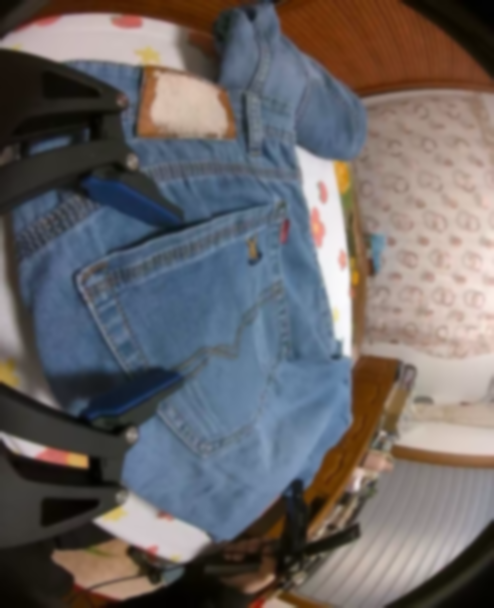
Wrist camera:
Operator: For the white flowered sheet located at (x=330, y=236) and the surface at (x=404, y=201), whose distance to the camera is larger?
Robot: the surface at (x=404, y=201)
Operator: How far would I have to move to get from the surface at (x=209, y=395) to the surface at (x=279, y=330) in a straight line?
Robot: 8.3 cm
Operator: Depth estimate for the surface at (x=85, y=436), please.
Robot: 4.7 cm
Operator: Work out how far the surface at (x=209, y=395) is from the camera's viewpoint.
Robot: 12.7 cm
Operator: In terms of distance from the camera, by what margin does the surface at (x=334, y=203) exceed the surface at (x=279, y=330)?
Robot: 11.8 cm
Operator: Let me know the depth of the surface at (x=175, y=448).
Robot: 10.8 cm
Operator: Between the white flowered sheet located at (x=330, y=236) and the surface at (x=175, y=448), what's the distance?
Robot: 29.3 cm
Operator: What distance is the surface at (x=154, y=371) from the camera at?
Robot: 10.2 cm
